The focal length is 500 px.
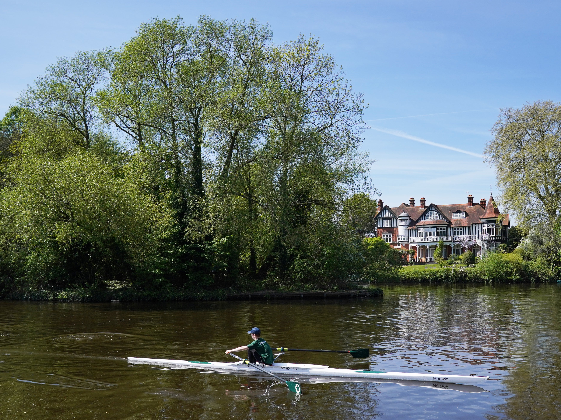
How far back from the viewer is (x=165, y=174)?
3565 cm

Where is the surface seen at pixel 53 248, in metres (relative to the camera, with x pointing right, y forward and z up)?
(-13.91, 30.75, -2.38)

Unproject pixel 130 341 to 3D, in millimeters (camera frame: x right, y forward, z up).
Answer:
(-5305, 17765, -4652)

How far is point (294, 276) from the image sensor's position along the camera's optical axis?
36136mm

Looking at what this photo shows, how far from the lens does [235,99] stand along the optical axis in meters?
32.8

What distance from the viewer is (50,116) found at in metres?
38.0

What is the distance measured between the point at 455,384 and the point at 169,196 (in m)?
25.4

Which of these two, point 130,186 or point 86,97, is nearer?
point 130,186

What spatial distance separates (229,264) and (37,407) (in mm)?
25488

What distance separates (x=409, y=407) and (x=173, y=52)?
31893mm

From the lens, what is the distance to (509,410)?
397 inches

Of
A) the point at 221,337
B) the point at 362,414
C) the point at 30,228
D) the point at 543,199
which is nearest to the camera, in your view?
the point at 362,414

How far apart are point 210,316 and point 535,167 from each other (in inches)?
1435

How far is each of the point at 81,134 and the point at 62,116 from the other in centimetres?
190

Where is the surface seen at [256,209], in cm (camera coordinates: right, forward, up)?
(-165, 3483, 5)

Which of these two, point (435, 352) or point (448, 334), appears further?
point (448, 334)

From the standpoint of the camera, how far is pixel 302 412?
10168 mm

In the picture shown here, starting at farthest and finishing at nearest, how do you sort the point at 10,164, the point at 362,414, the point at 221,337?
the point at 10,164
the point at 221,337
the point at 362,414

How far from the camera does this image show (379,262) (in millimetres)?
39541

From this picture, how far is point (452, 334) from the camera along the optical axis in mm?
19263

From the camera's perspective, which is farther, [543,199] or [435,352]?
[543,199]

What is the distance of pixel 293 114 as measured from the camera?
33.1 m

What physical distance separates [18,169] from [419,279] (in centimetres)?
3910
